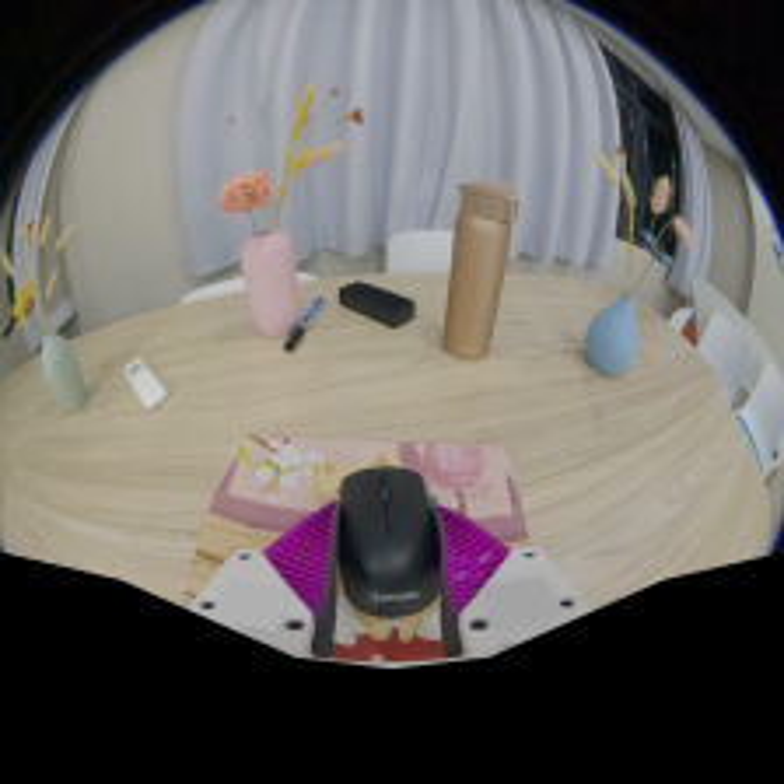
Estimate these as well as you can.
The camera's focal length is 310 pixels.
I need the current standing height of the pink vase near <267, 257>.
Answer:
14.1 centimetres.
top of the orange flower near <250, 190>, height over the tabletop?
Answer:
22.7 centimetres.
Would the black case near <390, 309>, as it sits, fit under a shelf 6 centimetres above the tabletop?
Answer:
Yes.
